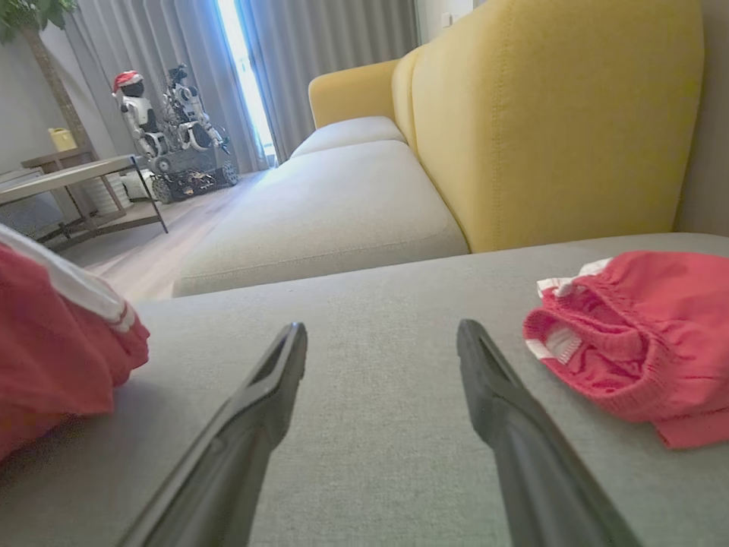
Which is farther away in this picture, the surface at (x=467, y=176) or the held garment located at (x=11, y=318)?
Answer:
In this photo, of the surface at (x=467, y=176) and the held garment located at (x=11, y=318), the more distant one is the surface at (x=467, y=176).
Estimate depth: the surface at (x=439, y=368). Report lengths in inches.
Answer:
The surface at (x=439, y=368) has a depth from the camera of 10.8 inches.
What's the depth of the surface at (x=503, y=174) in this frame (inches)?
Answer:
The scene depth at the surface at (x=503, y=174) is 21.9 inches.
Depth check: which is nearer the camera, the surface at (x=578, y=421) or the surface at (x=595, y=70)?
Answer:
In the depth comparison of the surface at (x=578, y=421) and the surface at (x=595, y=70), the closer one is the surface at (x=578, y=421).
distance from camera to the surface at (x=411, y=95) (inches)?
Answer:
Seen from the camera, the surface at (x=411, y=95) lies at a depth of 61.5 inches.
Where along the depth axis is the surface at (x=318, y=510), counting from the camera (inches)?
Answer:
The range from the camera to the surface at (x=318, y=510) is 7.8 inches.
